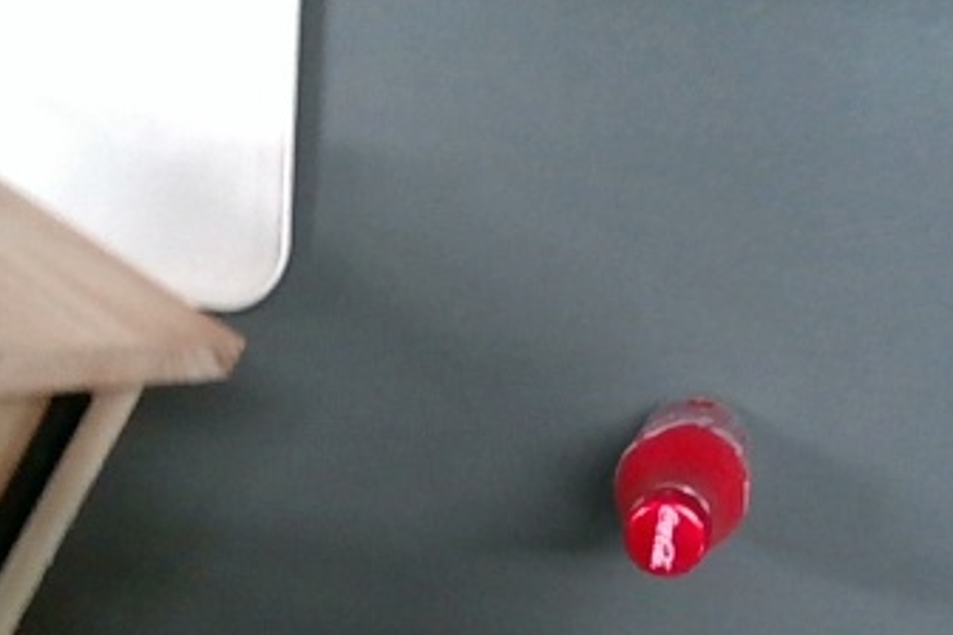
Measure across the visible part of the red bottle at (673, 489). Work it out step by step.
Physical size ≈ 5.0 cm
Endpoints: (616, 489), (747, 489)
Apparent size = 747 − 616 = 131 px
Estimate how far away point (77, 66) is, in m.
0.541
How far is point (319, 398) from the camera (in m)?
0.558
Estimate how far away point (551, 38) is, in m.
0.508
